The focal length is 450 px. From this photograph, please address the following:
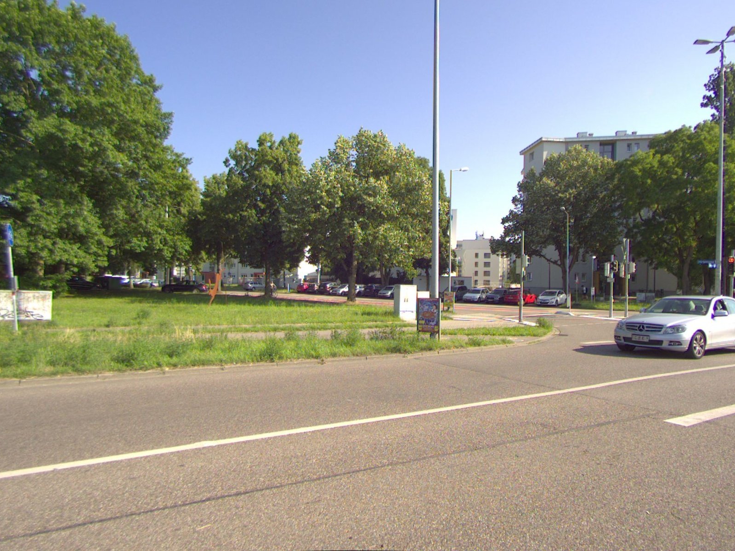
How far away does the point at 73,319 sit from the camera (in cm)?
1486

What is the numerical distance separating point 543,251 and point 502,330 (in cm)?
5900

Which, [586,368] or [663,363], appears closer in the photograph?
[586,368]

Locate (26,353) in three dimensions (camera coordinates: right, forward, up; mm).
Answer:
(-5676, 7383, -1248)

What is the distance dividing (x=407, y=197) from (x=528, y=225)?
2867cm

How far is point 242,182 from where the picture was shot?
3648 centimetres

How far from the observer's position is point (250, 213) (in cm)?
3541

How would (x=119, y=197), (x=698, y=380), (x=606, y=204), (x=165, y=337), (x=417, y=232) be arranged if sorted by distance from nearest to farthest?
(x=698, y=380)
(x=165, y=337)
(x=417, y=232)
(x=119, y=197)
(x=606, y=204)

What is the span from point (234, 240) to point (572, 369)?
32953mm

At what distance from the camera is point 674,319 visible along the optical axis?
10979 millimetres

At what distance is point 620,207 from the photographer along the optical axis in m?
49.3

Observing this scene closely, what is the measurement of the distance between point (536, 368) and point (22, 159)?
3201 cm

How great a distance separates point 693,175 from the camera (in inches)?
1703

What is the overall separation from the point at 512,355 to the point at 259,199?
3092 centimetres

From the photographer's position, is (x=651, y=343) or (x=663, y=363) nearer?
(x=663, y=363)

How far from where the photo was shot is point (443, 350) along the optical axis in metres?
10.7

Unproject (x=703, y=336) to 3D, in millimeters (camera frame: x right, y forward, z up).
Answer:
(7877, 10815, -1380)

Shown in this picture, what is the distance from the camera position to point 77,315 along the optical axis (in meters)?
16.4

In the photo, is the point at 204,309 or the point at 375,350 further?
the point at 204,309

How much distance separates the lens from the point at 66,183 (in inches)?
1242

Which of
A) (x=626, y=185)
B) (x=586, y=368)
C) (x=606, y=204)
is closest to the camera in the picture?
(x=586, y=368)

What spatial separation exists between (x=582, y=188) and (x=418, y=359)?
1861 inches

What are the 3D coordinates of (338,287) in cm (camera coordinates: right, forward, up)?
(-382, 5933, -147)
